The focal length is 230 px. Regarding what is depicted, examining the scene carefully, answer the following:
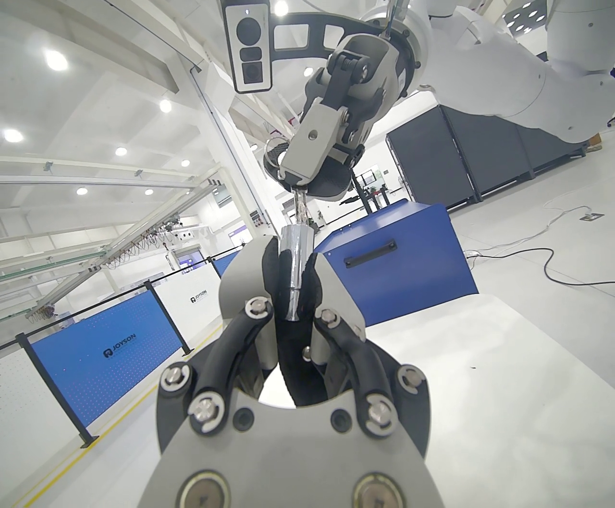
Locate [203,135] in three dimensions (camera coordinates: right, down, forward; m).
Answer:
(-2.058, -2.795, 5.140)

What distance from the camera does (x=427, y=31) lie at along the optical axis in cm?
18.1

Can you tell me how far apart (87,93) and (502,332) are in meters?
5.293

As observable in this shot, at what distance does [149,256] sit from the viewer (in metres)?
6.684

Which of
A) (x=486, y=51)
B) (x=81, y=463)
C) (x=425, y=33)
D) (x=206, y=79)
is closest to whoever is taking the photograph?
(x=425, y=33)

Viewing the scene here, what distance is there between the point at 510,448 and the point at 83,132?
5.817 m

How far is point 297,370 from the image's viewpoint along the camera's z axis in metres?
0.109

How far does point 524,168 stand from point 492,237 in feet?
6.823

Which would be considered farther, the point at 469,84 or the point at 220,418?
the point at 469,84

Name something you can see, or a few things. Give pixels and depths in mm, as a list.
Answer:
- chrome cylindrical lock barrel [297, 240]: 121 mm
- small silver key [302, 208]: 138 mm

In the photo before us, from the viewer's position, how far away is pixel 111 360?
7.907 ft

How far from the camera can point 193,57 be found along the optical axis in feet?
12.563

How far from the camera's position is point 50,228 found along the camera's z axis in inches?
183.58

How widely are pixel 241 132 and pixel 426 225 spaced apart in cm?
639.6

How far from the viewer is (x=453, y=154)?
3.426 meters

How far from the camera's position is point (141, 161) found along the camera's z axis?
5154 millimetres

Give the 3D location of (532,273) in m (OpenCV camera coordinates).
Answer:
(1.549, 0.101, 1.401)

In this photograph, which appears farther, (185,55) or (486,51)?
(185,55)
